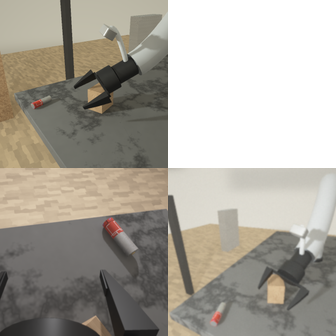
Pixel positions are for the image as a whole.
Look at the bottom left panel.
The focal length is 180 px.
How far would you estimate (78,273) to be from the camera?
0.26 metres

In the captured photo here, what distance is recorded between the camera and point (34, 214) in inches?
53.41

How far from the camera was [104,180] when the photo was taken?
179.4 cm

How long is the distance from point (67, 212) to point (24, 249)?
4.067ft

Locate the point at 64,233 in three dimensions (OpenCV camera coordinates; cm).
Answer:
(-3.3, -3.0, 29.1)

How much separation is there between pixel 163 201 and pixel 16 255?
1.91 meters

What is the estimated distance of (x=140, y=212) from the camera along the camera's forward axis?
1.204ft

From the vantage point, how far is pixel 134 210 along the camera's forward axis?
167.9 cm

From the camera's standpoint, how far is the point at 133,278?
28.3 cm

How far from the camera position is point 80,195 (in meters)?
1.60

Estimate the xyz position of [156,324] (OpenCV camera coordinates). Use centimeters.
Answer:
(10.0, 10.0, 25.6)

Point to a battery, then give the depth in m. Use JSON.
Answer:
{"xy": [120, 237], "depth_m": 0.295}

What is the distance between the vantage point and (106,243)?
0.998 feet
